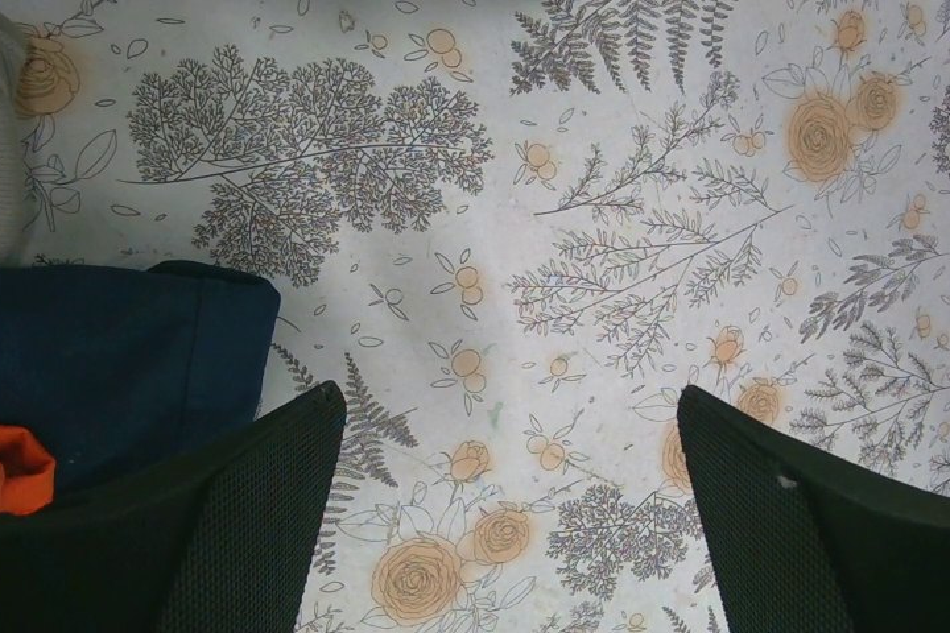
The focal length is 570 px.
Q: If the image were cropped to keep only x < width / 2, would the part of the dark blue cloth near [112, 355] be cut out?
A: No
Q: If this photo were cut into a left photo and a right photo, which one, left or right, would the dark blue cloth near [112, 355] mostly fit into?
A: Left
